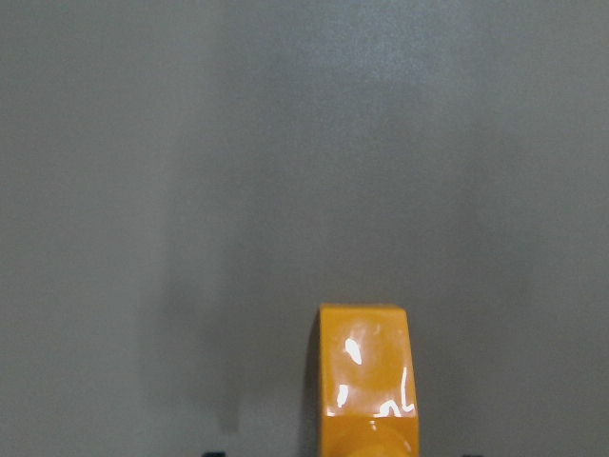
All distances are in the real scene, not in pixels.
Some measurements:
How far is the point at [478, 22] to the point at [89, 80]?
~6.6 inches

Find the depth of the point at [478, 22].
~7.4 inches

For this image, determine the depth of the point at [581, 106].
~7.4 inches

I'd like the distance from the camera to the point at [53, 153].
~7.2 inches

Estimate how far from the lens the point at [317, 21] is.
~7.4 inches

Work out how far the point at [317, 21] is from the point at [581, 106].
~4.7 inches

